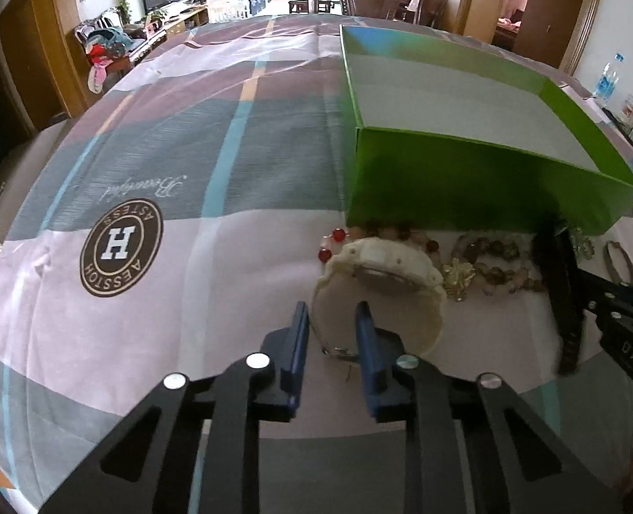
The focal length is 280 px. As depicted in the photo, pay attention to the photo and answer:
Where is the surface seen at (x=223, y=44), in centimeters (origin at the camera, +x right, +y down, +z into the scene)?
(-17.3, -36.9, 35.9)

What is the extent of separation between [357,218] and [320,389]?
0.312ft

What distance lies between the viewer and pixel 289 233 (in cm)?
16.4

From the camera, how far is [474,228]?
161 millimetres

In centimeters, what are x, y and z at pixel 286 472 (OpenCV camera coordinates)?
(-1.6, 10.2, 10.0)

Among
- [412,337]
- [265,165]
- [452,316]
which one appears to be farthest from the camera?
[265,165]

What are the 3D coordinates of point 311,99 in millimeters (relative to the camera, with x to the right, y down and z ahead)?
(-7, -156, 242)

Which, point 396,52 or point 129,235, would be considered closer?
point 129,235

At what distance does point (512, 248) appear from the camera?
150 millimetres

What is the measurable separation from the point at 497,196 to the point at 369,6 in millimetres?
939

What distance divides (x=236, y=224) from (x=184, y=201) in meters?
0.05

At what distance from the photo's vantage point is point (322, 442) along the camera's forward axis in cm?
10.8

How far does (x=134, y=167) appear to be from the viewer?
0.656ft

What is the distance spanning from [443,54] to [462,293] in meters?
0.25

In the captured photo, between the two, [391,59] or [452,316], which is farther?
[391,59]

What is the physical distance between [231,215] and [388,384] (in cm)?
13.9

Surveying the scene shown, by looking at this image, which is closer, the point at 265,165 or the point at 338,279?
the point at 338,279

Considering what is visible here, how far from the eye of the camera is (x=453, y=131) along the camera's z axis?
0.719 feet

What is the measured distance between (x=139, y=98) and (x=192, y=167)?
0.22 metres

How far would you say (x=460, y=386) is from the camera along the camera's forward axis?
69mm

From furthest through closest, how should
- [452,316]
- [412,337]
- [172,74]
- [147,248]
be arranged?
[172,74]
[147,248]
[452,316]
[412,337]

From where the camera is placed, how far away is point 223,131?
218mm

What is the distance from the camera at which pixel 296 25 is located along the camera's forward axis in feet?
1.34
